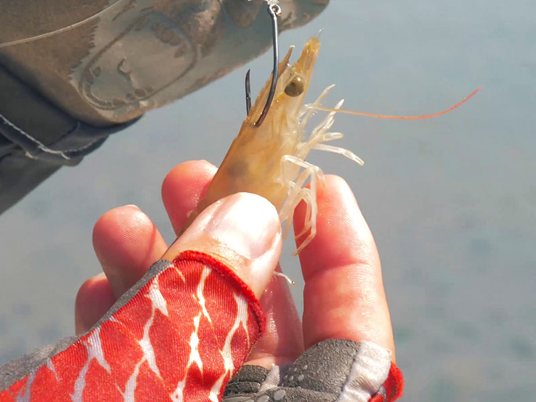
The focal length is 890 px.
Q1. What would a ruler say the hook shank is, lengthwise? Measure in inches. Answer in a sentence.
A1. Physically, the hook shank is about 1.1 in in length.

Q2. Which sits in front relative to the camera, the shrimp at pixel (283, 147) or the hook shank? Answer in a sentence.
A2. Checking the shrimp at pixel (283, 147) against the hook shank, the one with less depth is the hook shank.

